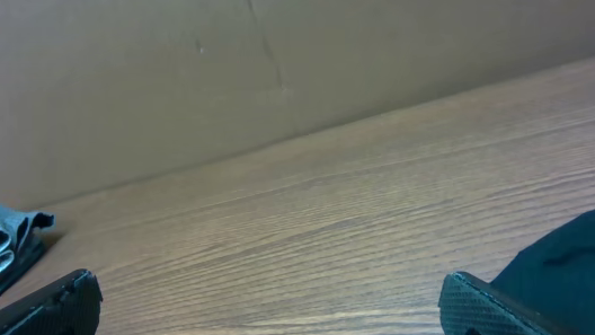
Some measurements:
Is it the spot at (569, 235) or the plain brown cardboard wall @ (249, 56) that's closer to the camera? the spot at (569, 235)
Is it the spot at (242, 169) or the spot at (587, 225) that's closer to the camera? the spot at (587, 225)
Is it the spot at (221, 112) or the spot at (110, 296) that's closer to the camera? the spot at (110, 296)
Find out if the spot at (251, 53) is farther than 100 centimeters from the camera
Write 1 for yes and 0 for no. 0
Depth estimate for the spot at (553, 26), please. 53.6 centimeters
I want to know how far the spot at (242, 169) is from the plain brown cardboard wall @ (249, 56). 18.4 centimeters
Checking: how far is the spot at (569, 235) from the spot at (221, 112)? 49.9 centimeters
